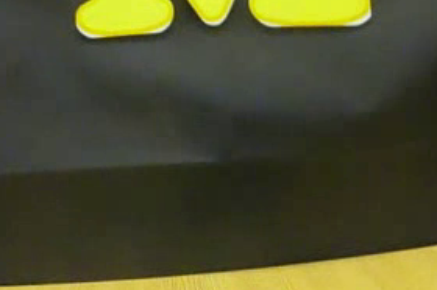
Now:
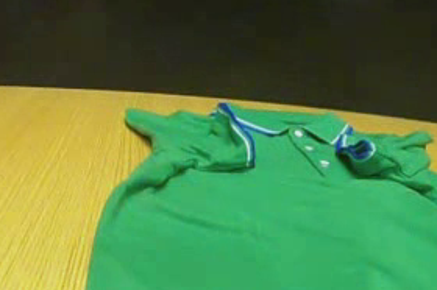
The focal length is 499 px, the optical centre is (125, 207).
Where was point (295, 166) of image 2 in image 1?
out of view
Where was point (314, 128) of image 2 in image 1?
out of view
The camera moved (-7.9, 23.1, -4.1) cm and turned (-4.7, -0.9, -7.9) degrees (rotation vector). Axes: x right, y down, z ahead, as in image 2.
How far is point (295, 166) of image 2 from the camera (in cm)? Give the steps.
Match in image 1: out of view, so can't triangulate
Depth by eye: about 41.2 cm
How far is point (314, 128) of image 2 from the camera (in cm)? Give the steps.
Match in image 1: out of view, so can't triangulate
Depth by eye: about 49.7 cm
